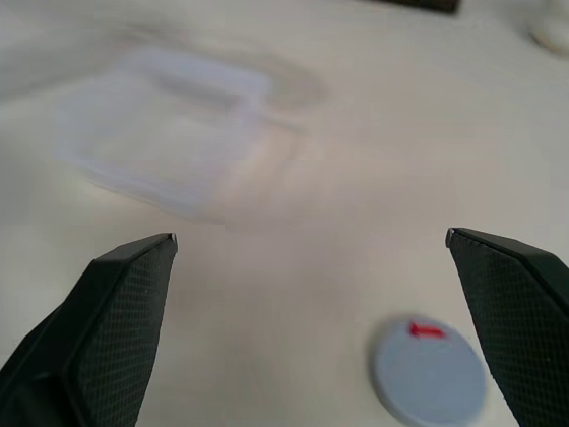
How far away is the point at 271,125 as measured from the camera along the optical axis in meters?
0.29

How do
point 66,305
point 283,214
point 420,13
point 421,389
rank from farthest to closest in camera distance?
point 420,13 > point 283,214 > point 421,389 > point 66,305

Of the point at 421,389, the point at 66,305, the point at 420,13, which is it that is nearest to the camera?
the point at 66,305

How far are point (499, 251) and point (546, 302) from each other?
0.02 meters

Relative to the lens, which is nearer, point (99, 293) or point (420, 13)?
point (99, 293)

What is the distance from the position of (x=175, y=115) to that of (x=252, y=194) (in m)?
0.10

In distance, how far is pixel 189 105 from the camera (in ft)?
0.98

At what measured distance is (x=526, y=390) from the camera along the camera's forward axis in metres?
0.07

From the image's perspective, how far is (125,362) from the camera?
7.0 cm

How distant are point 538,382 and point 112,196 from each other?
0.723ft

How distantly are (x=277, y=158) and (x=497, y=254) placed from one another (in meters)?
0.20

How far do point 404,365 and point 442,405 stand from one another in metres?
0.02

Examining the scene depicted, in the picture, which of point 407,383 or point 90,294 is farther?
point 407,383

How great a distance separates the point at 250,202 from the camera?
23.8cm

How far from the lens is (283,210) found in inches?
9.29

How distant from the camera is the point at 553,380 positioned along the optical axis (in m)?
0.07

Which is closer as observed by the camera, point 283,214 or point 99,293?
point 99,293

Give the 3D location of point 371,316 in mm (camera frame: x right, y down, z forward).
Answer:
(40, 47, 188)

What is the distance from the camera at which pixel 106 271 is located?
2.88 inches

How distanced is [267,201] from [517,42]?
0.35 metres

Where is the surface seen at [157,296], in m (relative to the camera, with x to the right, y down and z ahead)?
(-0.028, 0.018, 0.091)

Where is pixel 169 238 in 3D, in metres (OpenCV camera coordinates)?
(-0.029, 0.006, 0.101)

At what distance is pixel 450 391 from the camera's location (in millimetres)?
166
